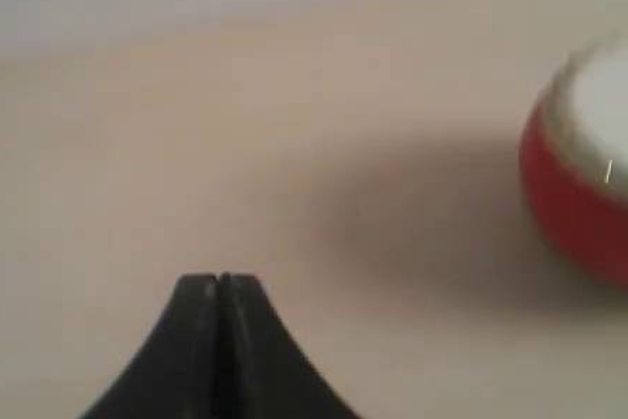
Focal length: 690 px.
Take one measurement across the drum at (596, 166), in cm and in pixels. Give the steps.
Real size ≈ 12.1 cm
Endpoints: (596, 46), (596, 275)
Apparent size = 275 − 46 = 229 px
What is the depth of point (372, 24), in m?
0.581
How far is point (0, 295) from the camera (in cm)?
48.5
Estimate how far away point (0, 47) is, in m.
0.649
